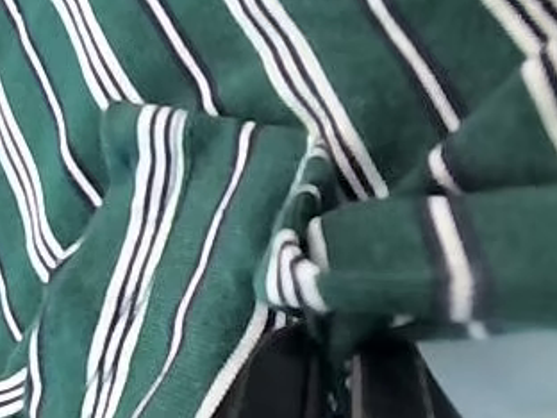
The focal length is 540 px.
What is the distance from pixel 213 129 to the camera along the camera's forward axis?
0.396ft

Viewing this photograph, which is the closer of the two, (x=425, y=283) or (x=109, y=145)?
(x=425, y=283)

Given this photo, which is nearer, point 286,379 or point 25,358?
point 286,379

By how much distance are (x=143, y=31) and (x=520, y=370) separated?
0.379ft

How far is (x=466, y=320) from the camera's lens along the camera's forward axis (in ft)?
0.242

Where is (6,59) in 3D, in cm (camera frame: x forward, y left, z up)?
(17.2, 7.9, 4.3)

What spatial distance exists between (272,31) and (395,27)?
0.028m

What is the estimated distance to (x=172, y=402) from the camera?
4.06 inches

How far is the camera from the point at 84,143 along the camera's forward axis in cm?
15.1

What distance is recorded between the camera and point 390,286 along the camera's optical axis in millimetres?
74

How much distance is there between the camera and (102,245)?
132 mm

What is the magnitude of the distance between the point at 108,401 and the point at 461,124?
0.306 feet

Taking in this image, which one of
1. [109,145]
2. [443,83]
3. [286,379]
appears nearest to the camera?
[286,379]

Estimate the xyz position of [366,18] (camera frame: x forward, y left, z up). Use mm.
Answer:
(105, -17, 35)

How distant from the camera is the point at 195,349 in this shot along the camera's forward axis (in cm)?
10.4

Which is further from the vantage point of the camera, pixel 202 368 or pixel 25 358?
pixel 25 358

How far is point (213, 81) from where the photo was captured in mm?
127

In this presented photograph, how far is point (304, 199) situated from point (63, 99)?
0.093 metres

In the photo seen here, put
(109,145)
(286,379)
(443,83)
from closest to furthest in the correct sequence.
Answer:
(286,379) < (443,83) < (109,145)

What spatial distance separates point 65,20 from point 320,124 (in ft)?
0.293

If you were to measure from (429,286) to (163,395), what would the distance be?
2.38 inches

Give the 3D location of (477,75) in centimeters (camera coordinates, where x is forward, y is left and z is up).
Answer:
(9.3, -3.4, 2.2)

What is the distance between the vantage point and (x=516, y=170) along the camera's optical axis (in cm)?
8.1
